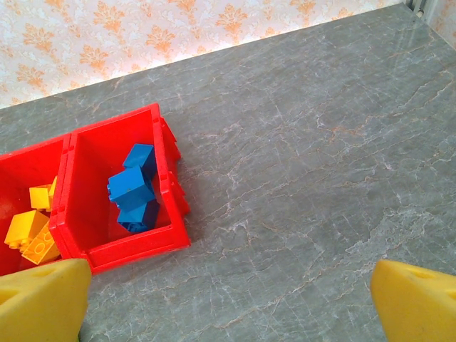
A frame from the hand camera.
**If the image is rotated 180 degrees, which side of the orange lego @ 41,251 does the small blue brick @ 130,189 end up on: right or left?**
left

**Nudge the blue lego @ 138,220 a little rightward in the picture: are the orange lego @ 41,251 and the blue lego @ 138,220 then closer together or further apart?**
further apart

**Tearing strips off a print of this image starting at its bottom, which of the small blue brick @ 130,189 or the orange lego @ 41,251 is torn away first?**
the orange lego

